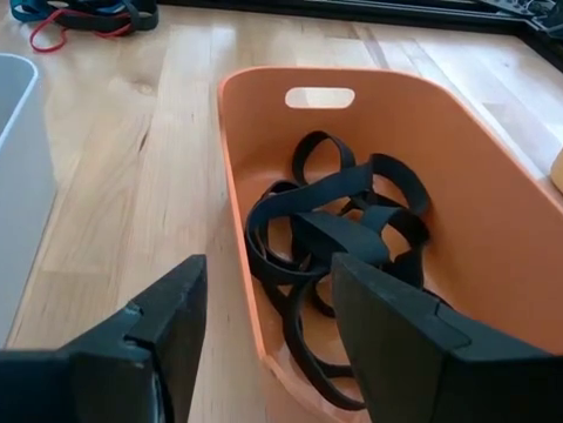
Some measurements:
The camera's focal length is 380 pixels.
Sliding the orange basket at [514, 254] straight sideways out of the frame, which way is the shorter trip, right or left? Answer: right
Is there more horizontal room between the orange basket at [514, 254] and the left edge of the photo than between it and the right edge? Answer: yes
